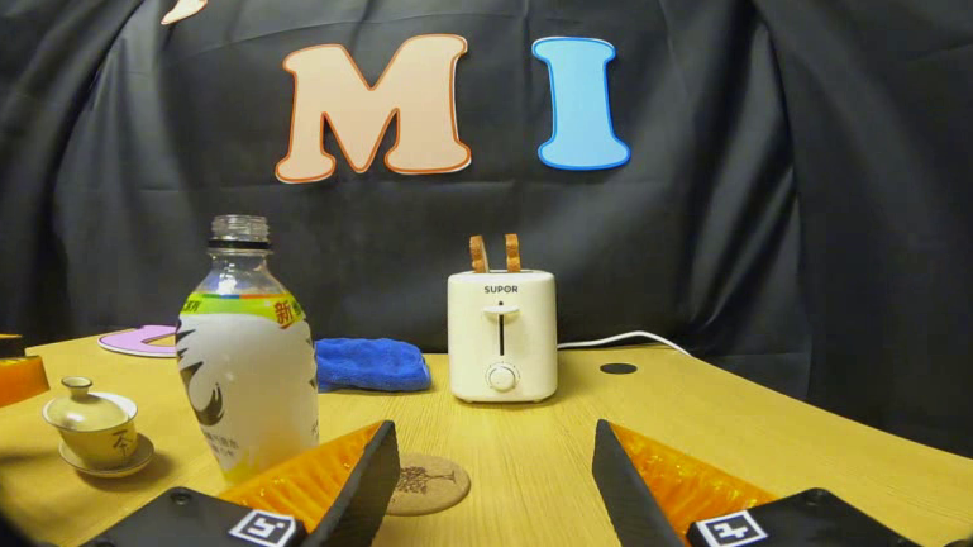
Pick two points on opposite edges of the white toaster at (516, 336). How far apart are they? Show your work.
Real span ≈ 13.1 cm
Opposite edges: (448, 336), (556, 336)
Span in pixels = 556 - 448 = 108 px
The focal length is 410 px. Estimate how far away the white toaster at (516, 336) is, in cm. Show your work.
Distance = focal length * real span / span in pixels = 410 * 13.1 / 108 = 49.7 cm
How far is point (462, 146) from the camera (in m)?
0.732
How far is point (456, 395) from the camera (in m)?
0.480
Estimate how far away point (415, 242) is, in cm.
74.6
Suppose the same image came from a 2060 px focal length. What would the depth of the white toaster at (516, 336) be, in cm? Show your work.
Distance = focal length * real span / span in pixels = 2060 * 13.1 / 108 = 249.9 cm
